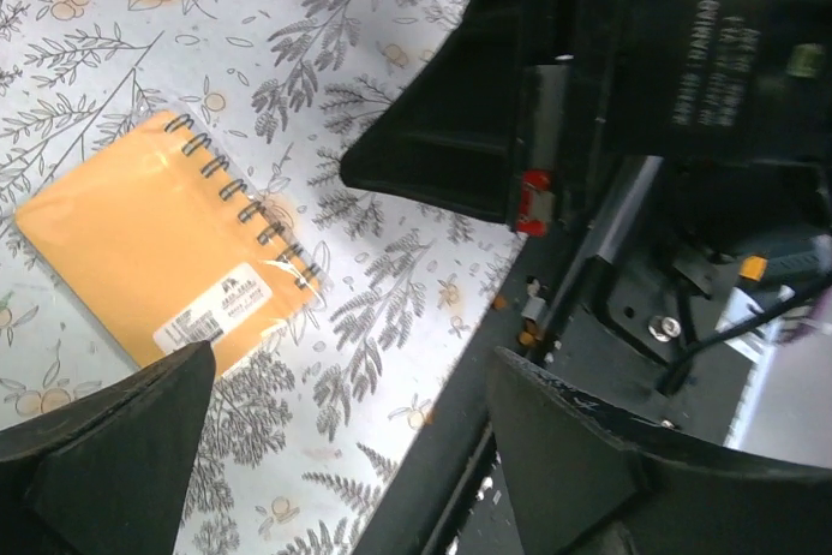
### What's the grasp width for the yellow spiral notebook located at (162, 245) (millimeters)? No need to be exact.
106 millimeters

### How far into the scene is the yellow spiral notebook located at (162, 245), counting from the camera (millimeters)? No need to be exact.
221 millimeters

